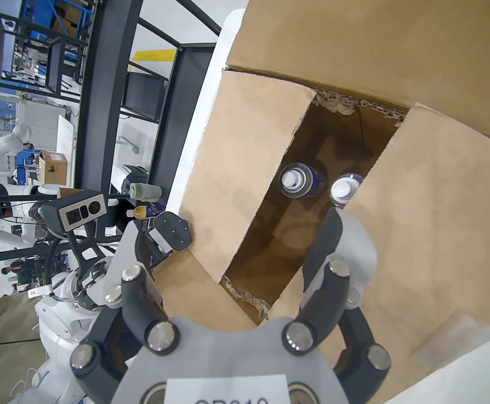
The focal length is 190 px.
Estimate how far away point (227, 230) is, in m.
0.229
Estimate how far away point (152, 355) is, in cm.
6.2
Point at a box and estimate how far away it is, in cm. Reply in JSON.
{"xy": [236, 153], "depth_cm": 21.1}
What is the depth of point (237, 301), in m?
0.236
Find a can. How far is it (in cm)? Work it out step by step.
Pixel: (299, 180)
Opposite edges: (303, 163), (303, 197)
Size in pixels = 197 - 163 = 34 px
True size ~ 4.1 cm
Distance from the camera = focal length * true size / size in pixels = 190 * 4.1 / 34 = 22.9 cm
